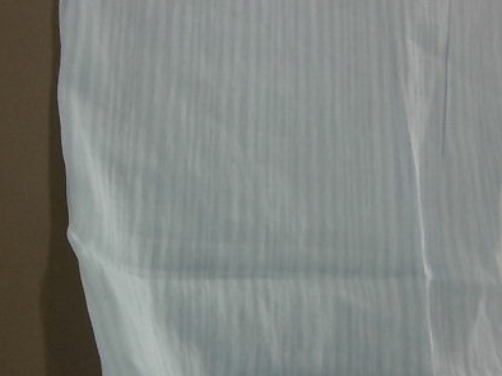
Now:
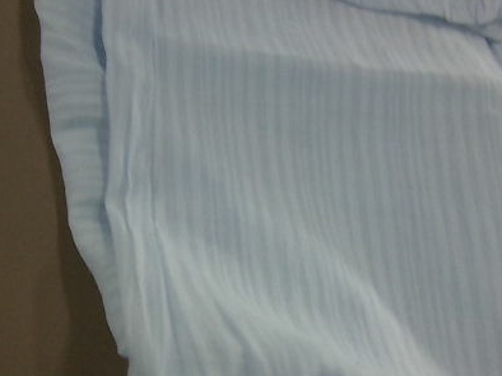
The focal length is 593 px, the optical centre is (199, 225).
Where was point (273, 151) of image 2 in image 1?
out of view
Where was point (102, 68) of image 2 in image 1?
out of view
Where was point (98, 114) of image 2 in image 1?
out of view
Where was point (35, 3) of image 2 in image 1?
out of view
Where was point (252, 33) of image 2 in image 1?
out of view
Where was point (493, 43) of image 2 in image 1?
out of view
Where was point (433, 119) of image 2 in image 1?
out of view
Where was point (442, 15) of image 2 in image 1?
out of view
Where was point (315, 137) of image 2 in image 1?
out of view
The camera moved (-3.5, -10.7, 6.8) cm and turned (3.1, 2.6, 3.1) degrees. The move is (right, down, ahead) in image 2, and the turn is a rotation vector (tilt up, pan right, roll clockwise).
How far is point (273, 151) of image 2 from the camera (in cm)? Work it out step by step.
Same point in image 1: out of view, so can't triangulate
Depth ~ 21.0 cm
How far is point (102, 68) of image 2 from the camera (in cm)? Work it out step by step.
Same point in image 1: out of view, so can't triangulate
Depth ~ 19.9 cm
